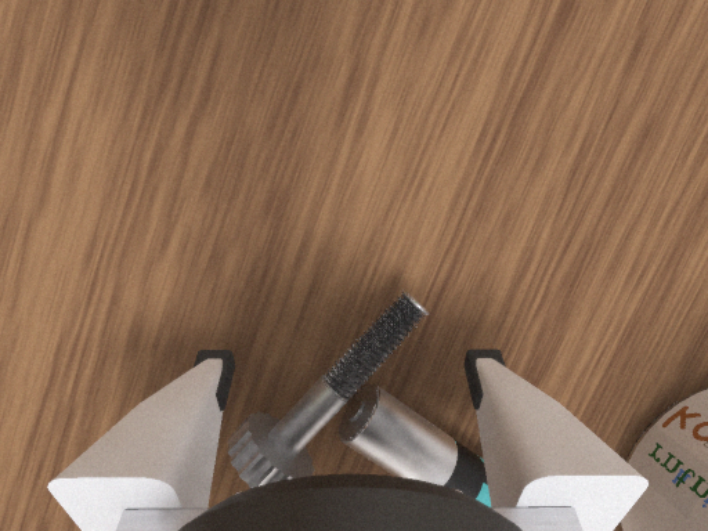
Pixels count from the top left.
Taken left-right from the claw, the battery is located 1.6 centimetres to the right.
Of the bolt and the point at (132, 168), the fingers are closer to the bolt.
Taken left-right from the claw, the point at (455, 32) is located 2.8 centimetres to the right.
